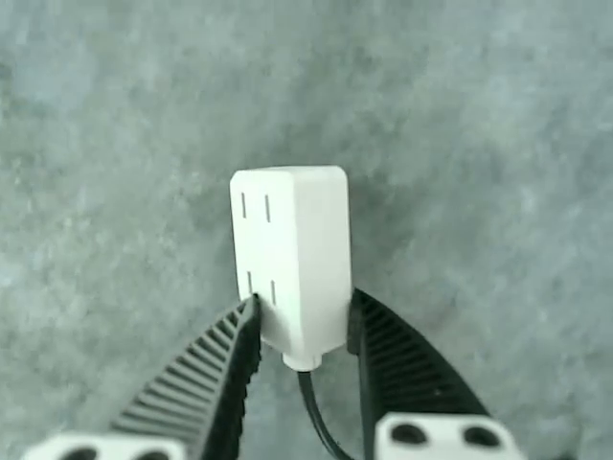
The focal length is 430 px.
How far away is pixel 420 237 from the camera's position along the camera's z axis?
5.43 inches

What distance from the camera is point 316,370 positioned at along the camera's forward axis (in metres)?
0.14

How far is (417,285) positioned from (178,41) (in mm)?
102

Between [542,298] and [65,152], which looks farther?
[542,298]

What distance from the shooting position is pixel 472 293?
143 mm

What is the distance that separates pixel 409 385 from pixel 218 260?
68mm

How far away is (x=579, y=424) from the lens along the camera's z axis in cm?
15.4

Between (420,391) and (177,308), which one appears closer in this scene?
(420,391)

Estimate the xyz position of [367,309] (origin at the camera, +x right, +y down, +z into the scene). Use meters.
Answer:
(0.016, 0.021, 0.114)

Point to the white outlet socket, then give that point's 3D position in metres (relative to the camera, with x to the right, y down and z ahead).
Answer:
[290,236], at (-0.003, 0.001, 0.105)

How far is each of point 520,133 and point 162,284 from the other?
0.396 ft

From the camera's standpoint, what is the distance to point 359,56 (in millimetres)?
128

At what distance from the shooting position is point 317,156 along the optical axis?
0.428 feet

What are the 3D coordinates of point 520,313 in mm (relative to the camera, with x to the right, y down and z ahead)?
(73, 28, 146)

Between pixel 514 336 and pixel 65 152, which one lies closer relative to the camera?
pixel 65 152

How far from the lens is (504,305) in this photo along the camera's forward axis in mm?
145

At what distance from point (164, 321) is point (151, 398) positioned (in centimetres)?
4.7

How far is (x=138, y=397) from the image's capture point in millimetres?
85
